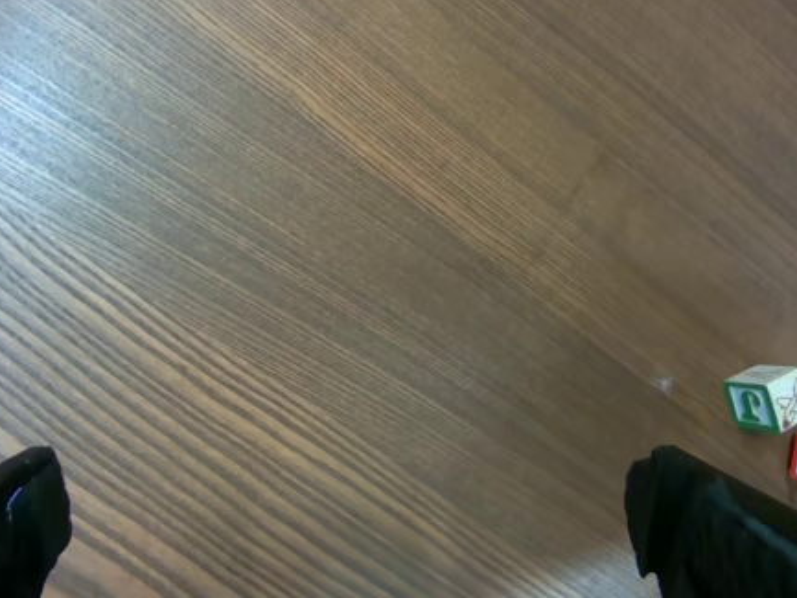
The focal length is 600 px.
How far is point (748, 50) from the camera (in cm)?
40.6
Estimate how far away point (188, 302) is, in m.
0.284
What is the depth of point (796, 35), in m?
0.420
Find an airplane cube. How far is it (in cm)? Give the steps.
Location: (770, 398)
Edges: (758, 365), (780, 431)
Size in pixels = sqrt((780 - 758)^2 + (431 - 365)^2) = 70 px
True size ≈ 4.0 cm
Distance = focal length * true size / size in pixels = 600 * 4.0 / 70 = 34.3 cm
